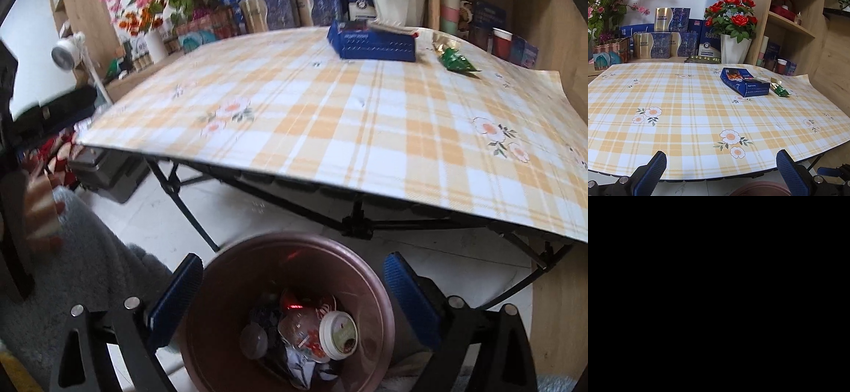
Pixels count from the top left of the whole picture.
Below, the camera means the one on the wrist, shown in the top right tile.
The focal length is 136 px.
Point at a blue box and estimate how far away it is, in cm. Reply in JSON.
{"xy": [744, 83], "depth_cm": 39.3}
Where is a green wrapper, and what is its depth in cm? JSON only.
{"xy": [779, 90], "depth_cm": 47.5}
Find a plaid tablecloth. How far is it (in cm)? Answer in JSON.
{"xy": [688, 115], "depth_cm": 28.7}
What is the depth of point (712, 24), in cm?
62.7
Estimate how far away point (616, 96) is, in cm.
29.0
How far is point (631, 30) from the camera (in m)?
0.65
